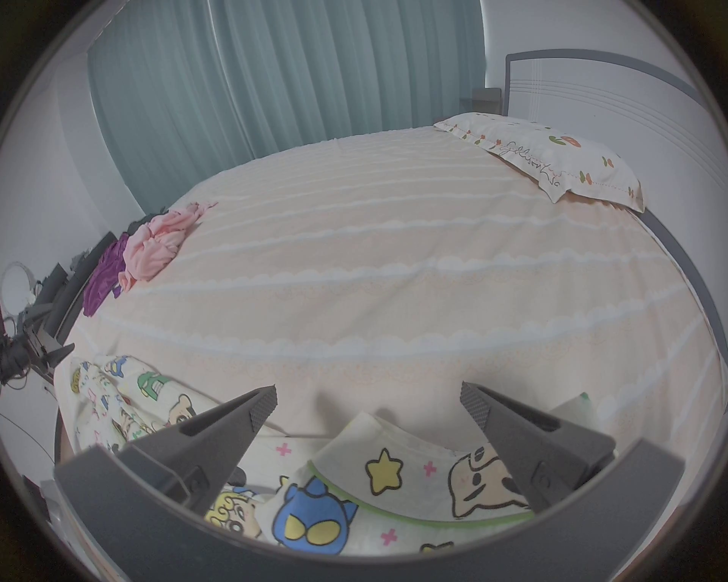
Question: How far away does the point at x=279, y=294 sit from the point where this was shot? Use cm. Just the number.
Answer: 18.5

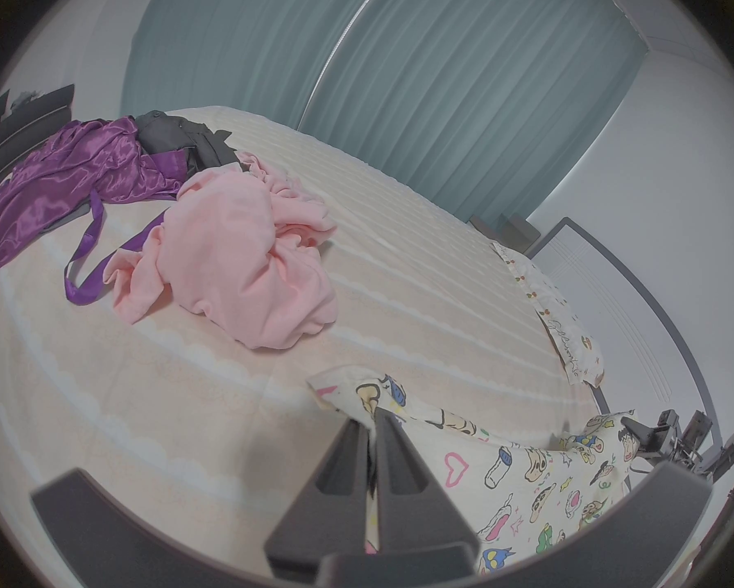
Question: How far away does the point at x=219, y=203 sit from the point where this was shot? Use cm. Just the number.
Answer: 13.3

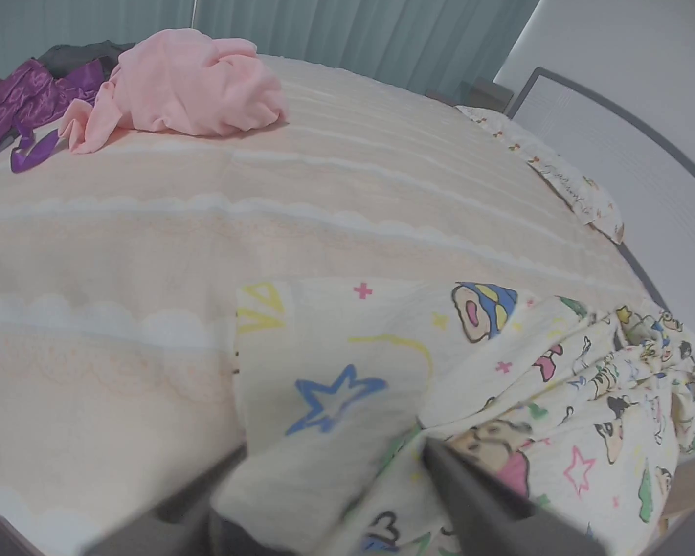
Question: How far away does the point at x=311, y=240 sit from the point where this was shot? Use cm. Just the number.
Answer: 13.4

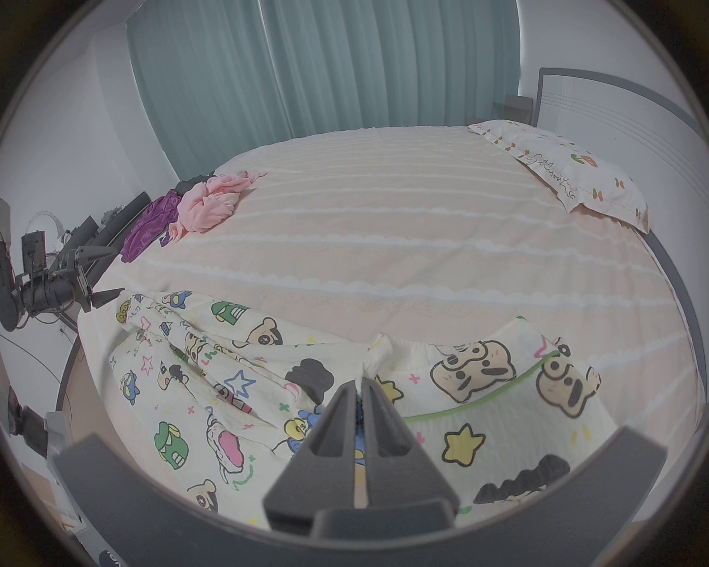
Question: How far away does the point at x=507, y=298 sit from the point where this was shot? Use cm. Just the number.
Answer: 16.2

